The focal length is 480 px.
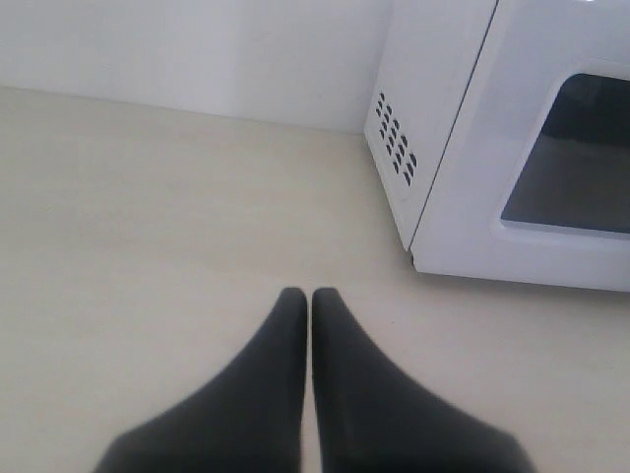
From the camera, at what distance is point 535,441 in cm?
31.4

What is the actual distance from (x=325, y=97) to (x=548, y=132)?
340 millimetres

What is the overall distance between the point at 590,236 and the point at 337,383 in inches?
15.71

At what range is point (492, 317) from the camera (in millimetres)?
406

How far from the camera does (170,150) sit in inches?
21.94

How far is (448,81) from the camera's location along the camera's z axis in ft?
1.25

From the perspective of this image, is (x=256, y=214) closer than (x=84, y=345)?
No

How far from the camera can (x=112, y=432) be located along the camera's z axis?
0.912ft

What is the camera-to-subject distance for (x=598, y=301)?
446 millimetres

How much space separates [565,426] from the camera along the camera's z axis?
32.7 centimetres

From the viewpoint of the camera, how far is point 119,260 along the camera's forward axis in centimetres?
39.3

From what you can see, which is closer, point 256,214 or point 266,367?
point 266,367

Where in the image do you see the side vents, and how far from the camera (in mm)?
(396, 147), 501 mm

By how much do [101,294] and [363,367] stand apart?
330 mm

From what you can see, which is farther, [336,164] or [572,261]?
[336,164]

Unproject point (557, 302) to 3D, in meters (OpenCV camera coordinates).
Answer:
(0.218, 0.078, 0.436)

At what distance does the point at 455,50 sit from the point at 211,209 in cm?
26.0

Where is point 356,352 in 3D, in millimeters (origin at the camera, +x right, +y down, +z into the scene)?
(7, 23, 83)
